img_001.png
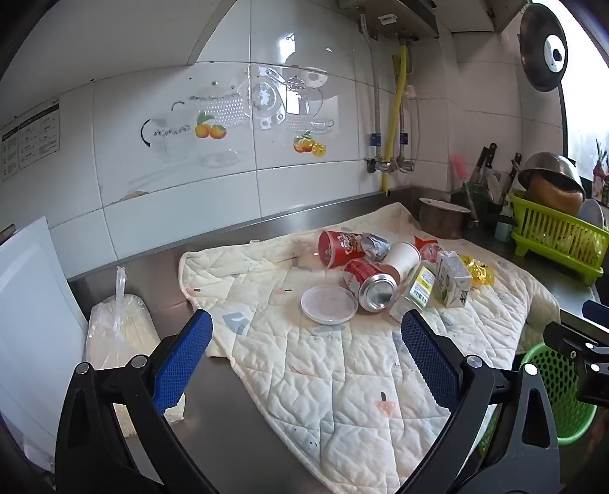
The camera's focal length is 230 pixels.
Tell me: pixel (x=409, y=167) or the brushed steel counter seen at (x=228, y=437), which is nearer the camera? the brushed steel counter seen at (x=228, y=437)
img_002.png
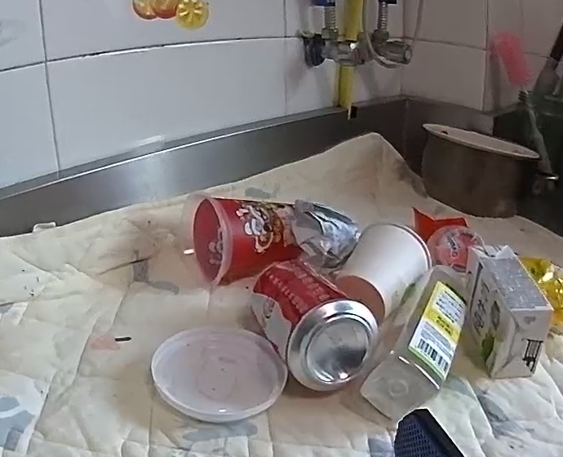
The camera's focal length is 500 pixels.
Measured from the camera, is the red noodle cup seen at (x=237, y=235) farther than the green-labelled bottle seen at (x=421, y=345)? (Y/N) Y
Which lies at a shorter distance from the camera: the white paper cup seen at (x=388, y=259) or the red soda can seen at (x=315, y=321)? the red soda can
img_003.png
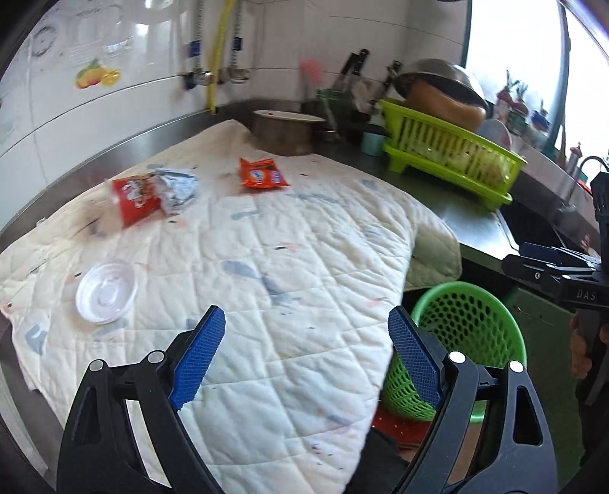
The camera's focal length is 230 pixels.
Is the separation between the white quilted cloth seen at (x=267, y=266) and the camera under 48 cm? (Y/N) Y
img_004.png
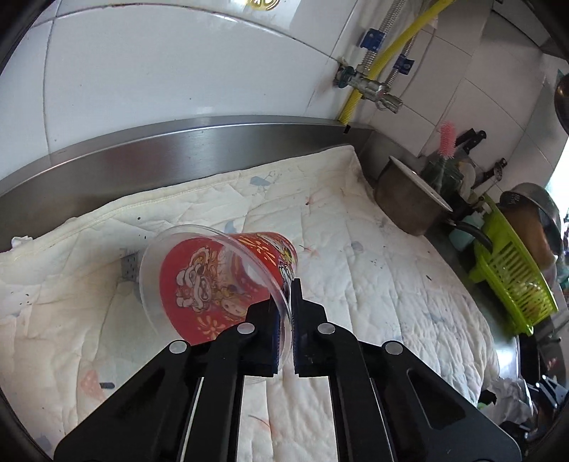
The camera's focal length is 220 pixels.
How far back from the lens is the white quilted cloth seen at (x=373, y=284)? ~27.0 cm
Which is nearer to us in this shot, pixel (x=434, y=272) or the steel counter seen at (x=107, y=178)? the steel counter seen at (x=107, y=178)
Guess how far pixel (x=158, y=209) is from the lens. ~17.3 cm
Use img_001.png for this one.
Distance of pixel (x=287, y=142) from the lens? ~49.9 cm
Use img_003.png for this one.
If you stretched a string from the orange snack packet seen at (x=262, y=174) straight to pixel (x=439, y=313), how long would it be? ~44.0 cm
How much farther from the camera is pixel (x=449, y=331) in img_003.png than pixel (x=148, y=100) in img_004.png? 30.7 cm
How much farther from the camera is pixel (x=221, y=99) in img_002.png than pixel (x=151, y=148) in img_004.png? 43.9 cm
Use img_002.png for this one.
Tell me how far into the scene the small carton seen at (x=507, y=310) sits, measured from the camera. ~34.4 cm
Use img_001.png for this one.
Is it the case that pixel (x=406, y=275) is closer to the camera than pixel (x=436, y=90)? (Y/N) Y
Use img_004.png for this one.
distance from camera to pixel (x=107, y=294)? ~14.0 cm
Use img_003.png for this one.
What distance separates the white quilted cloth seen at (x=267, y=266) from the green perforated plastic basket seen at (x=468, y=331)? ~45.3 cm
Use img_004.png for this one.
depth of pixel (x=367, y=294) ~25.4 cm
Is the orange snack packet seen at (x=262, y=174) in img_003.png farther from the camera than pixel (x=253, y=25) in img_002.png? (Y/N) N
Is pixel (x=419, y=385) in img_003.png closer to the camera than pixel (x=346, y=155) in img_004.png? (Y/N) Y
